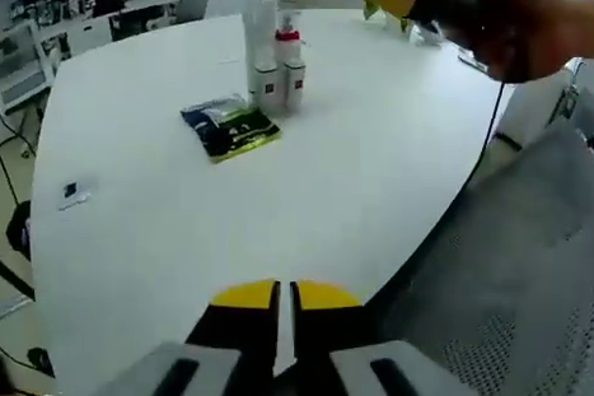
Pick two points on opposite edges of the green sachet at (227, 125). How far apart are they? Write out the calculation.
Physical span ≈ 11.3 cm
Edge pixels: (198, 136), (263, 112)
Span in the image = √((263 - 198)² + (136 - 112)²) = 69 px
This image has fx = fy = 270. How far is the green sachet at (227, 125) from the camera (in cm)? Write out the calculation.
Depth = focal length × physical span / span in the image = 270 × 11.3 / 69 = 44.2 cm
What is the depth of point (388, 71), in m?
0.656
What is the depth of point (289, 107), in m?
0.446
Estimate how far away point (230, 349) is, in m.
0.061
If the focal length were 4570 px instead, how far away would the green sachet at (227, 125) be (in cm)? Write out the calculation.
Depth = focal length × physical span / span in the image = 4570 × 11.3 / 69 = 748.4 cm
